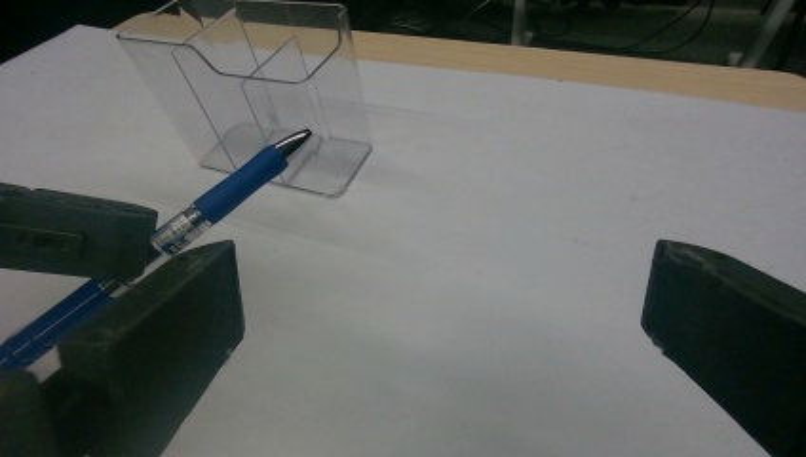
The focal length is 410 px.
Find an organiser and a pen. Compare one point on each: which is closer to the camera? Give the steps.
Organiser: pixel (225, 84), depth ≈ 23.3 cm
Pen: pixel (31, 341), depth ≈ 13.7 cm
Depths: 13.7 < 23.3
Closer: pen
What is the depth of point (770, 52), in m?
1.32
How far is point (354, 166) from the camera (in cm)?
28.4
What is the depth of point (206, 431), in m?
0.19
